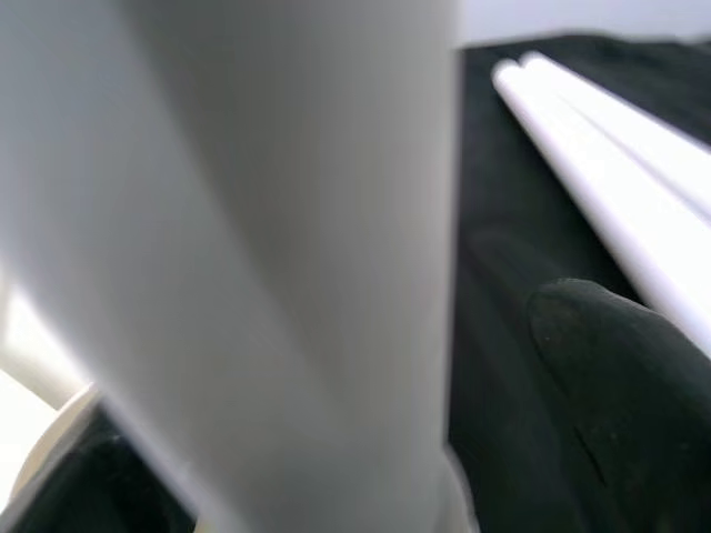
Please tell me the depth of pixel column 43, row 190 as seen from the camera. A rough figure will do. 8cm
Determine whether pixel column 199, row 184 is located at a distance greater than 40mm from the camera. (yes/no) Yes
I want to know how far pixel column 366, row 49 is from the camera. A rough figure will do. 10cm
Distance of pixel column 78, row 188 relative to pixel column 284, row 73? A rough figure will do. 4cm
